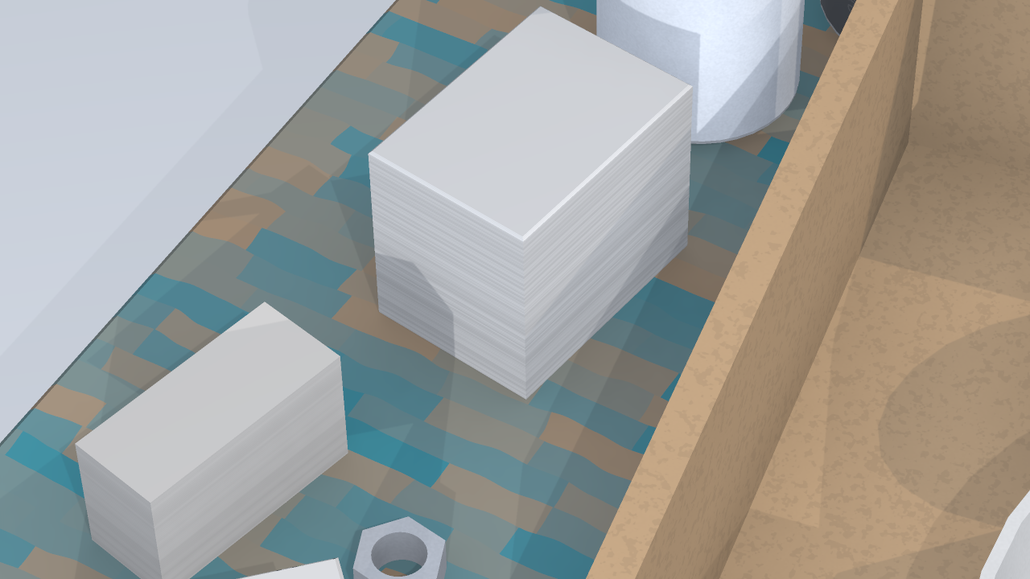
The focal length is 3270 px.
the block at (214, 447) depth from viewpoint: 73.1 cm
the surface at (471, 230) camera range: 75.5 cm
the surface at (739, 48) depth (from camera): 81.5 cm
camera range to the surface at (842, 339): 79.3 cm
the surface at (198, 425) distance to camera: 73.6 cm
